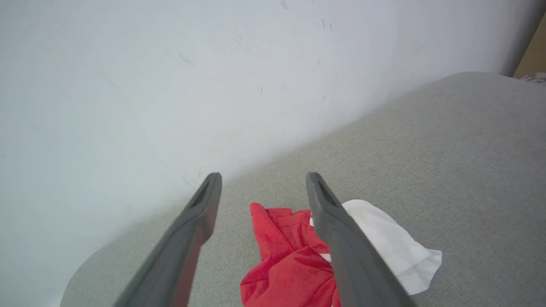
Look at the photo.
Find the distance between point [310, 68] and the camera.
A) 44.1cm
B) 21.3cm
A
In this picture, how far from the camera is point [197, 16]?
A) 31.7cm
B) 47.5cm
A
What is the depth value of point [459, 117]?
A) 38.8cm
B) 6.8cm
C) 12.1cm
D) 21.7cm
A
how far away is point [324, 110] from point [407, 190]
A) 6.5cm
B) 13.6cm
C) 3.1cm
D) 28.5cm
D
point [407, 190] or point [144, 211] nearer to camera
A) point [407, 190]
B) point [144, 211]
A
Point [459, 117] and point [310, 68]: distance?
A) 47.7cm
B) 30.6cm
B
How far from point [197, 16] is point [144, 211]?
A) 163.1cm
B) 84.9cm
C) 44.1cm
C
